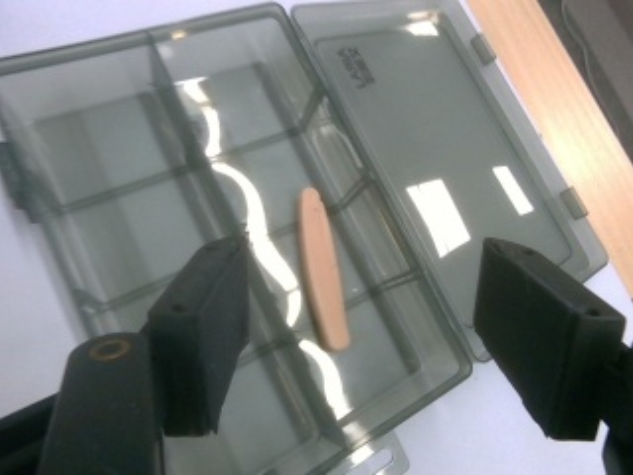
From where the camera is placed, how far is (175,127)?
218 mm

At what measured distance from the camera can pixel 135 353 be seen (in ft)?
0.213

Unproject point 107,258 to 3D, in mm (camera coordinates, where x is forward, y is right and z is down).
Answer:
(195, -94, 9)

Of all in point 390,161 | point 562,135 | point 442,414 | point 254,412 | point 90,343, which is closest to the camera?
point 90,343

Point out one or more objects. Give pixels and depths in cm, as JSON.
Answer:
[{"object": "peach stick", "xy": [319, 270], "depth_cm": 20.8}]

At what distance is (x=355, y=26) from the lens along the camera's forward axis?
0.249 m

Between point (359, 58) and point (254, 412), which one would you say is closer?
point (254, 412)

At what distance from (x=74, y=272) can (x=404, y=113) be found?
0.628 ft

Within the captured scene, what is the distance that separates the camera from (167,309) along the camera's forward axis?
69mm

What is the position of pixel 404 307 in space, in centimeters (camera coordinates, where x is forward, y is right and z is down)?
(21.9, 4.5, 3.6)

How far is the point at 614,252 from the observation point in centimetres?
30.1

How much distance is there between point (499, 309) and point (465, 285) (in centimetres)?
14.9

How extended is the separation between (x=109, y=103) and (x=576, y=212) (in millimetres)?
271

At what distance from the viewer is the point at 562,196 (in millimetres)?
266

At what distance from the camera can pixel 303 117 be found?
0.771 ft

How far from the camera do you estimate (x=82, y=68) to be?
18.4cm

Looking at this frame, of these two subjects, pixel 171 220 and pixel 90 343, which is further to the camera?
pixel 171 220

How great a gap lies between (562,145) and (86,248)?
317 mm
